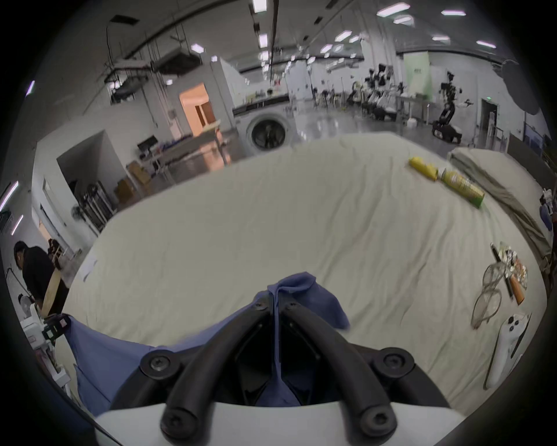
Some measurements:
The depth of the point at (407, 255) is 0.8 feet.
The distance of the point at (327, 92) from the point at (372, 116) is about 11.5 feet.
The depth of the point at (376, 130) is 8.6 feet.
The distance separating the point at (407, 255) and the point at (398, 159) is roughly 1.4 feet.
In camera coordinates, the point at (398, 159) has a depth of 1.5 feet.
The camera depth at the point at (372, 116) is 10.9 feet.
Going straight from the point at (378, 117) to the point at (376, 130) covers 3.7 feet.
